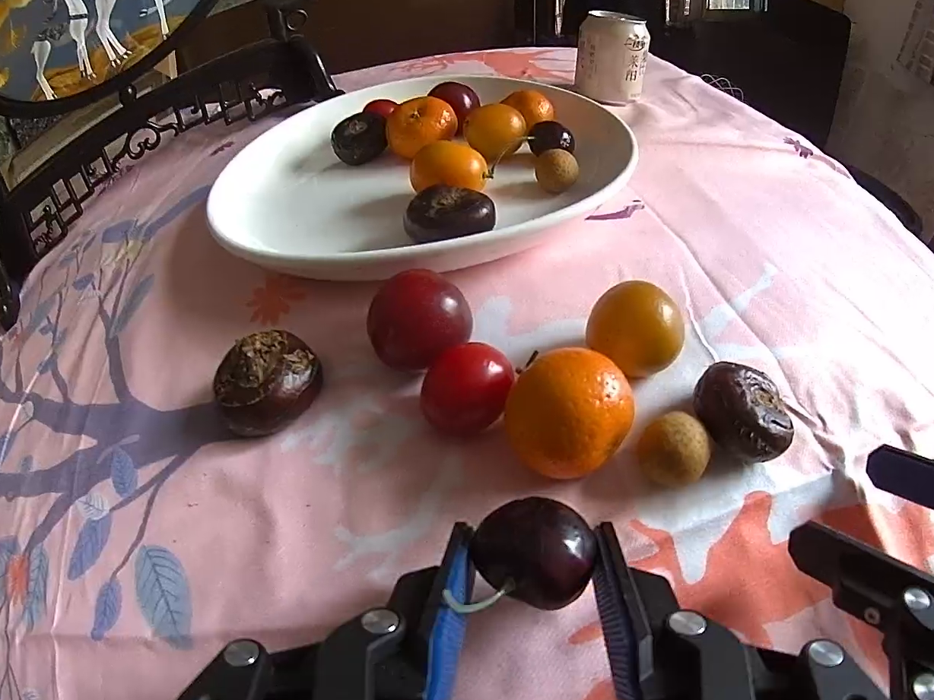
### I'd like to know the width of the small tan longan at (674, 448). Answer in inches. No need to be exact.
1 in.

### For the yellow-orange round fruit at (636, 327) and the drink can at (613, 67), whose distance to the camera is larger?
The drink can.

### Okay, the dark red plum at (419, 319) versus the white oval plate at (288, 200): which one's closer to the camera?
The dark red plum.

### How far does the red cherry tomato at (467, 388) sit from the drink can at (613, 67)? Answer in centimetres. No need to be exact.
36 cm.

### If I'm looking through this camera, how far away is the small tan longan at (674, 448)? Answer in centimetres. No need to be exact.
14 cm.

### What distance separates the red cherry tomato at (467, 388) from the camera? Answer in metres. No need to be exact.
0.15 m.

